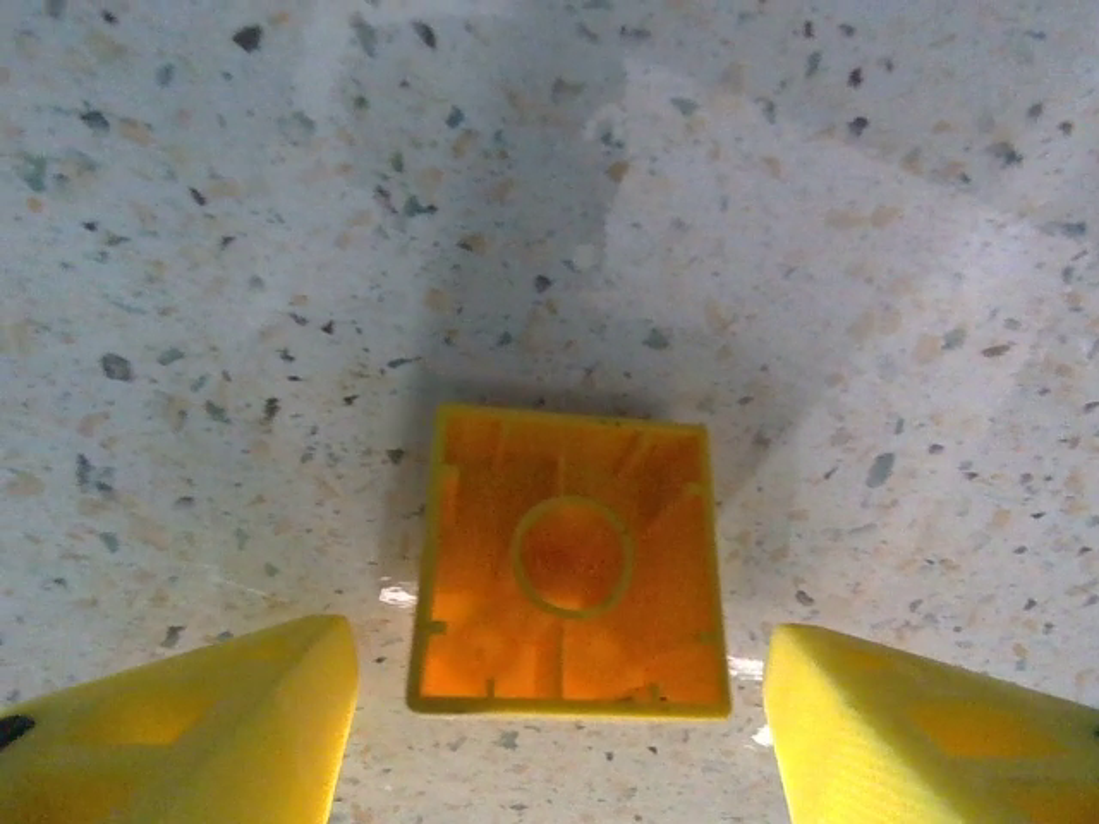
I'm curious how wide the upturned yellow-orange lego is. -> roughly 3.3cm
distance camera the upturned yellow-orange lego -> roughly 7.9cm
